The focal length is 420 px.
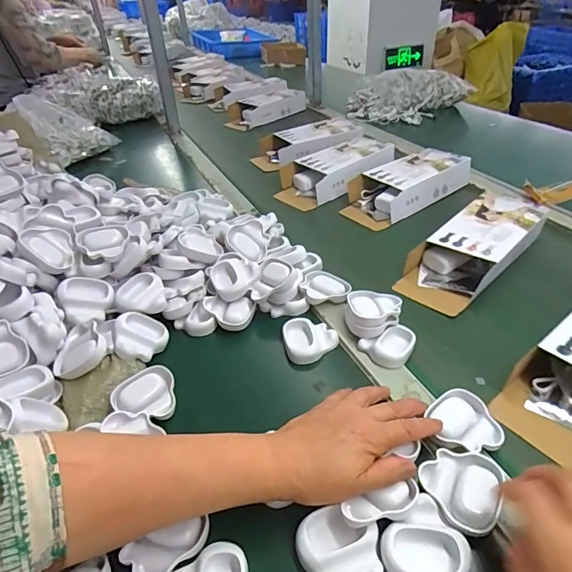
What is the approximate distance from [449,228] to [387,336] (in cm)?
20.1

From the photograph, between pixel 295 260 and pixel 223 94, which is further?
pixel 223 94

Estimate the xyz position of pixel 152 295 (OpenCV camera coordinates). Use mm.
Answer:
(-165, 12, 524)

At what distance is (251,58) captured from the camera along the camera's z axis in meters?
1.901

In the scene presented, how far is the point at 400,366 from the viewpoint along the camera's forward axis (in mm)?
456

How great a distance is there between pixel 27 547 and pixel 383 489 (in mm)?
245

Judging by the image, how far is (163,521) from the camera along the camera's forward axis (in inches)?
11.81

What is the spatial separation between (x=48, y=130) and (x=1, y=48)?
30.53 inches

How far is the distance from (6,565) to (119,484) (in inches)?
2.77

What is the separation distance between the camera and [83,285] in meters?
0.515

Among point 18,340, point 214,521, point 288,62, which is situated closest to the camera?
point 214,521

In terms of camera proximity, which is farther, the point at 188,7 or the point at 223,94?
the point at 188,7

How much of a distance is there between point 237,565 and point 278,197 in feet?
2.053

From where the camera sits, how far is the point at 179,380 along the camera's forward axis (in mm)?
468

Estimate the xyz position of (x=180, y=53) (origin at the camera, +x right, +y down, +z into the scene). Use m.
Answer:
(-0.510, -1.123, 2.038)

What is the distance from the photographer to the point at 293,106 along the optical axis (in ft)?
3.941

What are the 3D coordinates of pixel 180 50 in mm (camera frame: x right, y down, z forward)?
(-505, -1131, 2030)

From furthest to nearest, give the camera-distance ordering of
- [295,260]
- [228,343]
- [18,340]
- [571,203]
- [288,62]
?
[288,62] → [571,203] → [295,260] → [228,343] → [18,340]

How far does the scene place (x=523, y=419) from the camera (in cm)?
40.1

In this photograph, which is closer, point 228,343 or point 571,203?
point 228,343

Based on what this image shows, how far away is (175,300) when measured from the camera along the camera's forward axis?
1.791 ft

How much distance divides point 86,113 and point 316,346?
1.022m

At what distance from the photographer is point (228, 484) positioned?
0.309 meters
